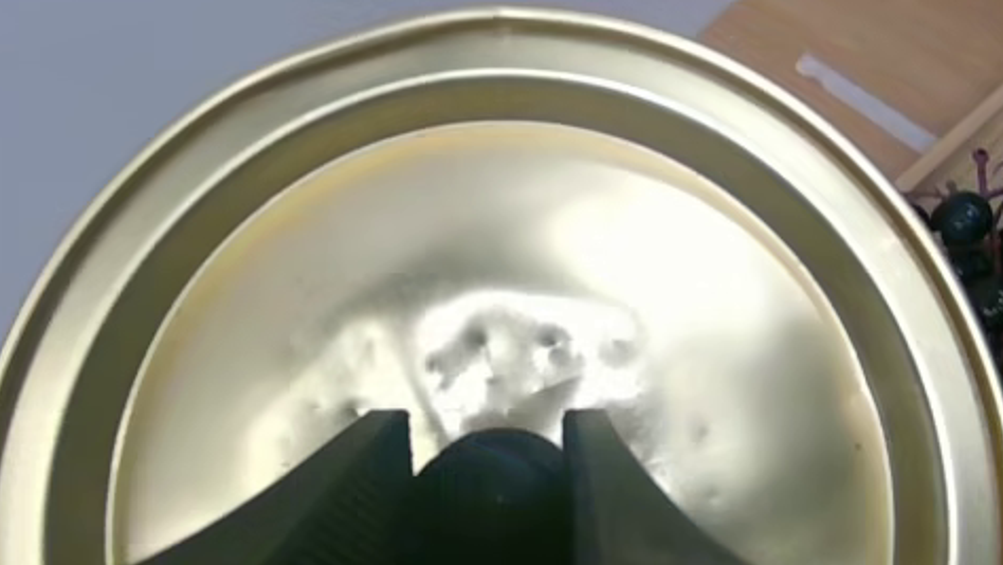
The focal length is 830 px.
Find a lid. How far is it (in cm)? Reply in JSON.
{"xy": [506, 216], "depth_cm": 15.4}
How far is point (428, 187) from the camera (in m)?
0.154
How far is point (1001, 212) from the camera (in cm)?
32.9
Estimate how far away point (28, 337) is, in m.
0.136
